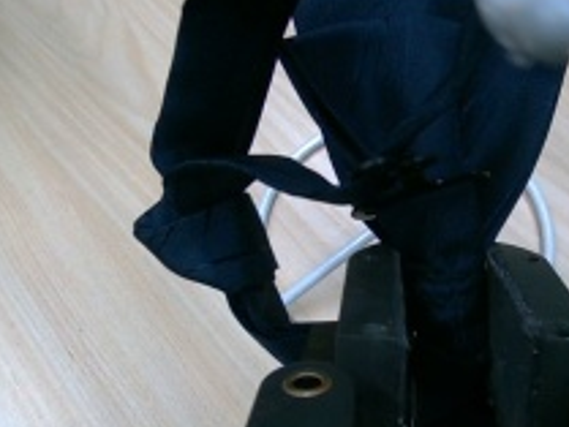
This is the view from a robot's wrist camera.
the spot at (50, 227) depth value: 291 millimeters
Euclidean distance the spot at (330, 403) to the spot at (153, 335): 202 millimeters
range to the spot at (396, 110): 97 millimeters
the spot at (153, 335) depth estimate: 258 millimeters
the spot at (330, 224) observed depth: 274 millimeters
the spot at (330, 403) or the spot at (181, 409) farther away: The spot at (181, 409)
